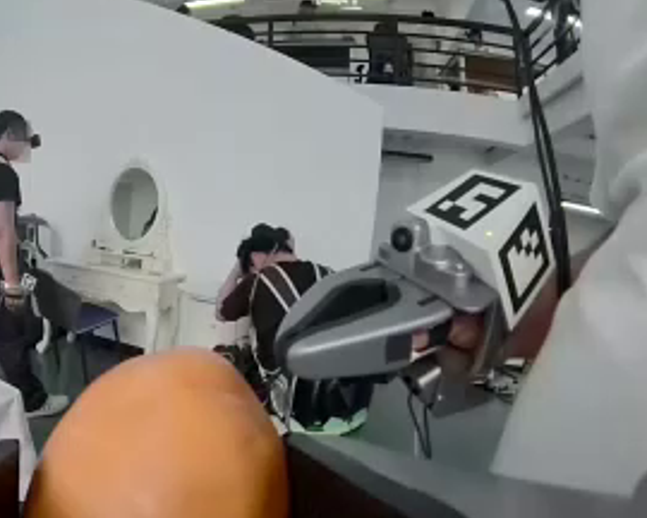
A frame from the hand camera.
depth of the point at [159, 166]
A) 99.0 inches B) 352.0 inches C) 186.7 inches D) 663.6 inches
A
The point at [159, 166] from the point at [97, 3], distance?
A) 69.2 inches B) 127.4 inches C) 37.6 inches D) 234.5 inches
A
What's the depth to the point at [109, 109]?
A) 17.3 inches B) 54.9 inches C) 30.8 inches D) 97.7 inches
D
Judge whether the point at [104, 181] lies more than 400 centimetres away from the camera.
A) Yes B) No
B
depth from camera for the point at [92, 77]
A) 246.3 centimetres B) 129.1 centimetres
A
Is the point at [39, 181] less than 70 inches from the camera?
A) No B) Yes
A
